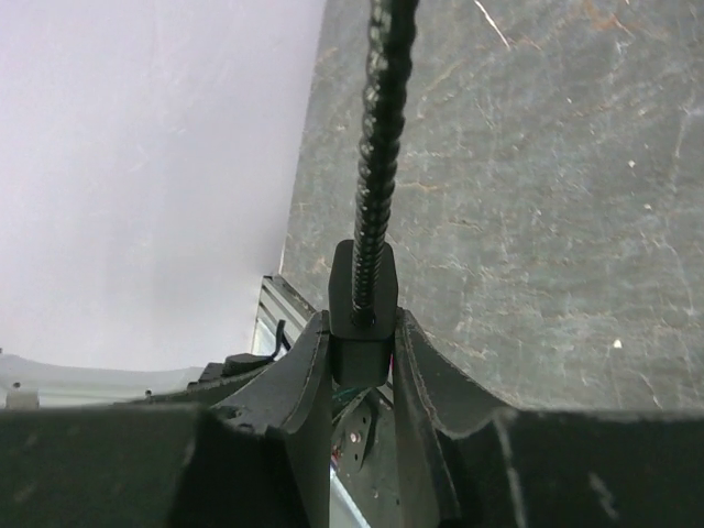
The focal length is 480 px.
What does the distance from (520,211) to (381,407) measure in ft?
0.763

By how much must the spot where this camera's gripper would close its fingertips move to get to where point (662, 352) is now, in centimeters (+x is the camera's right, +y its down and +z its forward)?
(14.8, 2.6, 7.6)

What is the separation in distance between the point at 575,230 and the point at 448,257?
0.385 feet

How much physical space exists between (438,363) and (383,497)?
1.224ft

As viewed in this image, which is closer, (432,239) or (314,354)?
(314,354)

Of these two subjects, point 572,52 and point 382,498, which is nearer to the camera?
point 572,52

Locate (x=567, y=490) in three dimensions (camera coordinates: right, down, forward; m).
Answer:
(0.014, 0.015, 0.030)

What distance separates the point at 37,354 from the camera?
26.80 inches

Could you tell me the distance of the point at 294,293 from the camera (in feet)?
2.211

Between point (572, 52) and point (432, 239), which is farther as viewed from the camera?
point (432, 239)

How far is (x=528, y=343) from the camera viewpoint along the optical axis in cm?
29.9

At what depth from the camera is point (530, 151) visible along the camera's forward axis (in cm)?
31.1

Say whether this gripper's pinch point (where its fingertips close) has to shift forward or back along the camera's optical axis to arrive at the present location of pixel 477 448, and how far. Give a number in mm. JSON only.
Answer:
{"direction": "back", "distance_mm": 111}

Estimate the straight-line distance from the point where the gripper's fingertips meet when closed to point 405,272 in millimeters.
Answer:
284

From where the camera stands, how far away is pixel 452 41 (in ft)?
1.293

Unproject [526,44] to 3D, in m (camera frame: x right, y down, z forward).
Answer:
(0.120, -0.151, 0.321)

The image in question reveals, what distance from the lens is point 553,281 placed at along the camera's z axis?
0.938 feet

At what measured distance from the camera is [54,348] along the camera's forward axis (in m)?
0.688

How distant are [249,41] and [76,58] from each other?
0.739 ft

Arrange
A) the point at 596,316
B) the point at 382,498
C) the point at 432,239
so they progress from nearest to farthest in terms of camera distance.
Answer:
1. the point at 596,316
2. the point at 432,239
3. the point at 382,498

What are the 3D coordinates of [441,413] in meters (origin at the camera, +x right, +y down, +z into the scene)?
(0.014, 0.023, 0.072)

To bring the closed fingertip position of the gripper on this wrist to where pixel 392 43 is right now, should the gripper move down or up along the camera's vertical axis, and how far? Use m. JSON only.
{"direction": "up", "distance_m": 0.046}

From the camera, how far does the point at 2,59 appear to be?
584 millimetres

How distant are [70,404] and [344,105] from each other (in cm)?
41.9

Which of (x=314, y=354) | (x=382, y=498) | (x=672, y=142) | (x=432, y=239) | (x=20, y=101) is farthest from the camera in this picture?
(x=20, y=101)

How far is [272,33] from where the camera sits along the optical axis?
702 millimetres

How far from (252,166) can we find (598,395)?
1.992 feet
